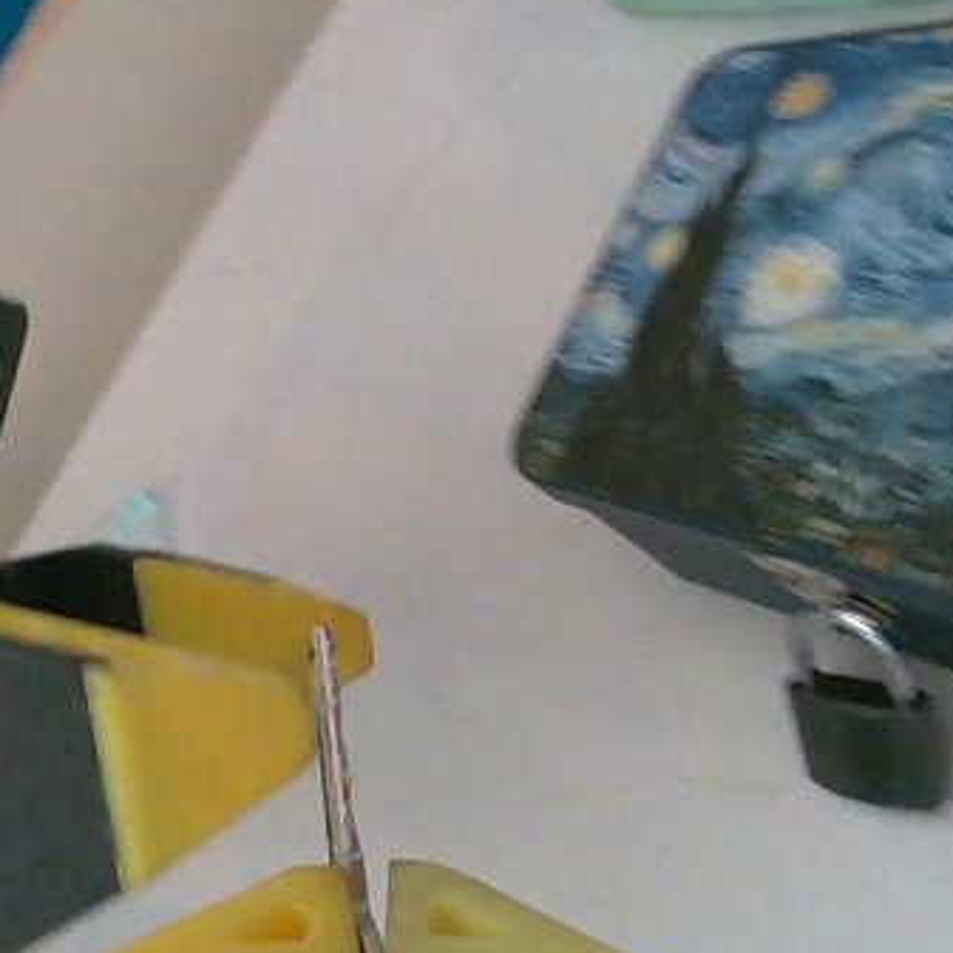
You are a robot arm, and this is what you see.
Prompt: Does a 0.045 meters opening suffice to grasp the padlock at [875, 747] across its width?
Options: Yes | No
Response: Yes

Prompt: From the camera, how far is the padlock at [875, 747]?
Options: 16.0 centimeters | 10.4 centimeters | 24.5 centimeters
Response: 24.5 centimeters

